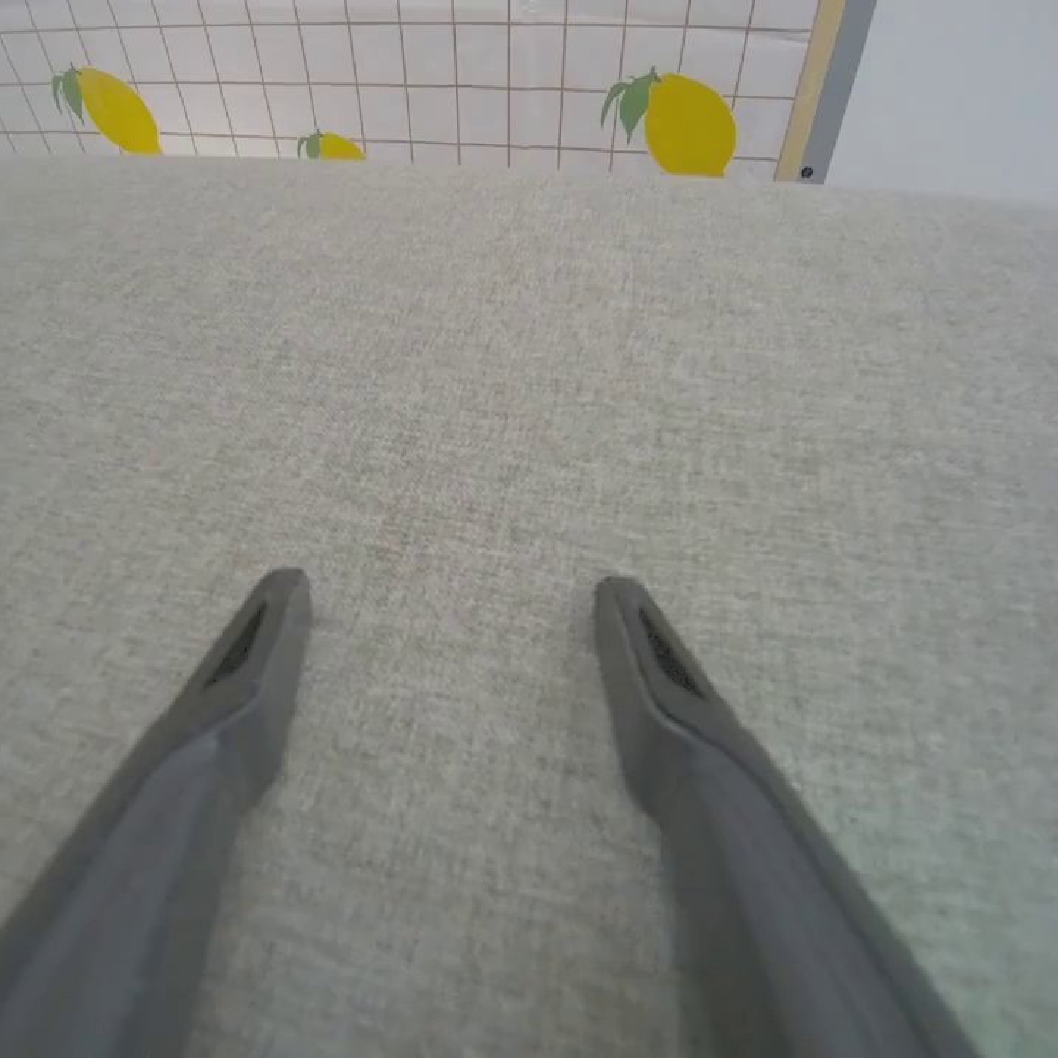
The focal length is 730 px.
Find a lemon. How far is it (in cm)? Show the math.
Pixel: (682, 108)
Edges: (610, 89), (733, 151)
Size in pixels = √((733 − 610)² + (151 − 89)²) = 138 px
Actual size ≈ 12.3 cm
Depth = focal length × actual size / size in pixels = 730 × 12.3 / 138 = 65.1 cm
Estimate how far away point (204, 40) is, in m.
0.704
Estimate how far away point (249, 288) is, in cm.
17.8
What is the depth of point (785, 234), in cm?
18.6
